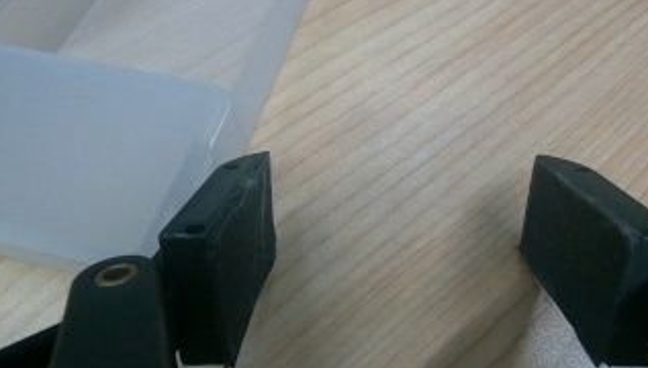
| point (x=616, y=35) distance to camera (inches) | 5.1 |
| point (x=460, y=260) to point (x=31, y=178) straight line (inches) | 3.8 |
| point (x=411, y=46) to point (x=354, y=180) straight line (inches) | 2.0 |
| nearer the camera, point (x=411, y=46) or point (x=460, y=260) | point (x=460, y=260) |
| point (x=31, y=178) depth estimate (inches) | 3.9 |
| point (x=354, y=180) distance from viewpoint (inches) | 4.5 |
| depth reading for point (x=362, y=74) (inches) | 5.1 |
